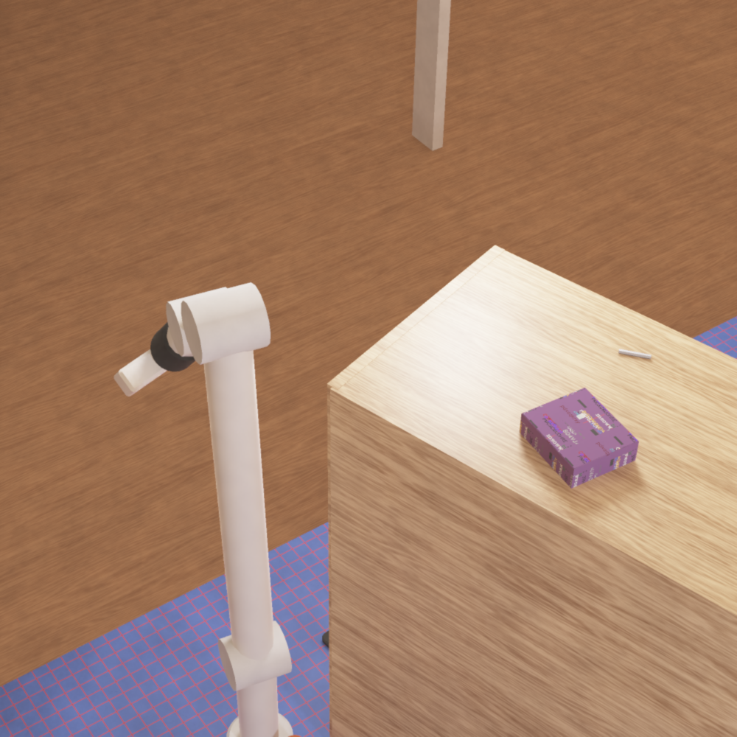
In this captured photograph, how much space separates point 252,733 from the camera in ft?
5.954

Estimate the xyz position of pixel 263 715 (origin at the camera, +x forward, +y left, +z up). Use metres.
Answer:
(1.790, 0.128, -0.424)

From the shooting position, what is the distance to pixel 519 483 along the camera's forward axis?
1.367 m

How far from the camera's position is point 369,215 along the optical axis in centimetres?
391.4

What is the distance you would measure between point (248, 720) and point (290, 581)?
319 millimetres

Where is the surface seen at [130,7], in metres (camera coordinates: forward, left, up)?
(4.740, 0.771, 1.169)

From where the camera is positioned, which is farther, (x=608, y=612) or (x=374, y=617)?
(x=374, y=617)

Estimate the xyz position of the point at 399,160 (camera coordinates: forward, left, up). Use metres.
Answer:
(4.110, -0.086, 0.584)

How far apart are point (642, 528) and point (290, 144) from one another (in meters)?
2.975

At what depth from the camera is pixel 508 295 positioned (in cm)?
157.3

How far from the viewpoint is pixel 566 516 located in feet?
4.387

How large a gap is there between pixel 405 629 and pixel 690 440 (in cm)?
40.0

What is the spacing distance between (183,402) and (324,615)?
1399mm

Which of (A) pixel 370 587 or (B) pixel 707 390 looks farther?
(A) pixel 370 587

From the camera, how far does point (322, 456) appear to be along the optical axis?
10.645 feet

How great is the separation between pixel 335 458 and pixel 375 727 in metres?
0.429

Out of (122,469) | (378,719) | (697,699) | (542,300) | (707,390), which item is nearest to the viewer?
(697,699)

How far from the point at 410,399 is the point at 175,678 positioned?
0.708m

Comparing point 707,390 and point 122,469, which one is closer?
point 707,390

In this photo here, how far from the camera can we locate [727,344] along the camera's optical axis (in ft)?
8.150

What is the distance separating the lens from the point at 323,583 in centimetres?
208.7

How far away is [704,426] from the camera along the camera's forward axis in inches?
56.19

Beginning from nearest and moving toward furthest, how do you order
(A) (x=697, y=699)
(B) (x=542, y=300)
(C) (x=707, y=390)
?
(A) (x=697, y=699) < (C) (x=707, y=390) < (B) (x=542, y=300)
